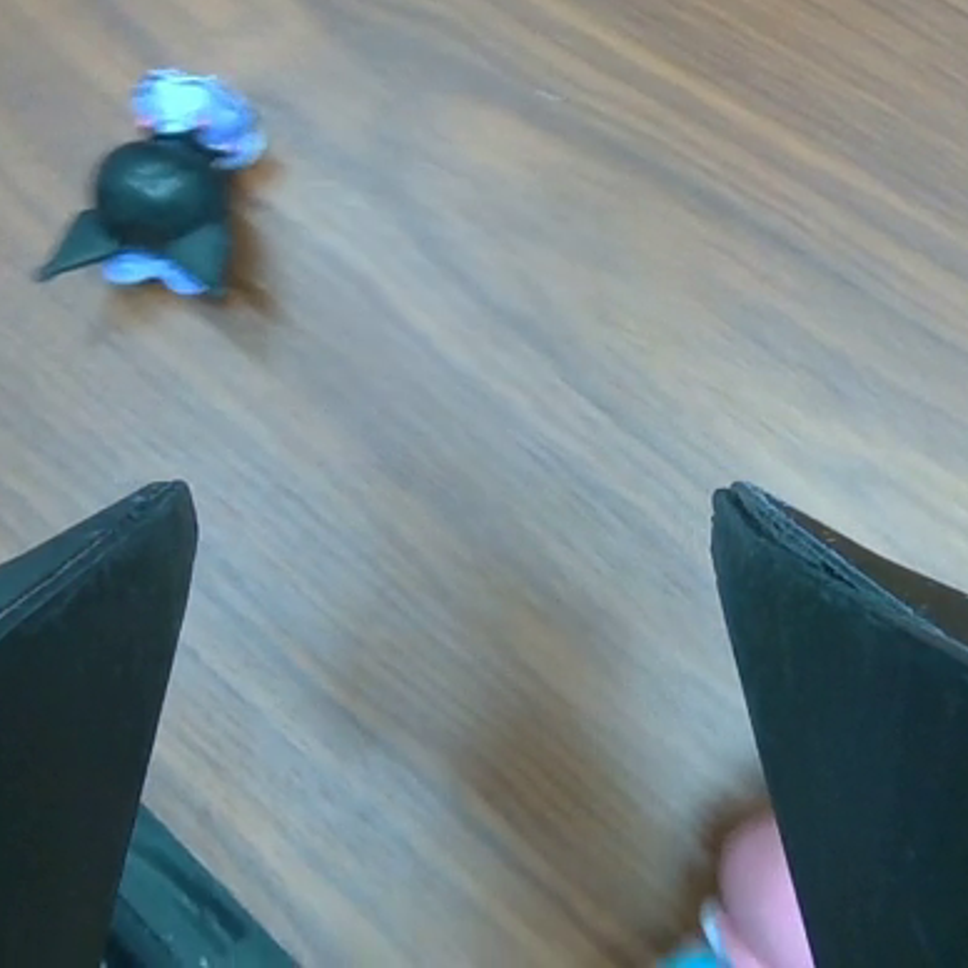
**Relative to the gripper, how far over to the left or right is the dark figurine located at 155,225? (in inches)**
3.0 inches to the left

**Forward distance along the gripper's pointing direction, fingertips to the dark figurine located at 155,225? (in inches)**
4.3 inches

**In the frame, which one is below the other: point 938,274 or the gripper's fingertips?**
the gripper's fingertips

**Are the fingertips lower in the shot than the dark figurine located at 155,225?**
yes

